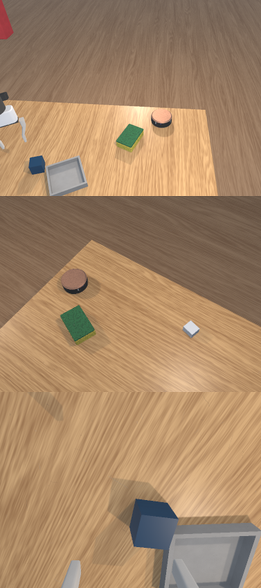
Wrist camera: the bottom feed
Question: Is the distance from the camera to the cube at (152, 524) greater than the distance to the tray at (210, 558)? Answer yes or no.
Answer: No.

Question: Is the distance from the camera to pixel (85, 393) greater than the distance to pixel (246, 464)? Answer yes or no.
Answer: No.

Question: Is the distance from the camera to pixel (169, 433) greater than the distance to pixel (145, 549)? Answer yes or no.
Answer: No.

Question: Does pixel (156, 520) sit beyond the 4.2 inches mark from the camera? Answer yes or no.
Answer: Yes.

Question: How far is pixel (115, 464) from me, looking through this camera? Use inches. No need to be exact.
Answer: Looking through the camera, pixel (115, 464) is about 9 inches away.

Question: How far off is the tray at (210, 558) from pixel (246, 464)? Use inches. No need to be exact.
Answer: From pixel (246, 464) to the tray at (210, 558) it is 6 inches.

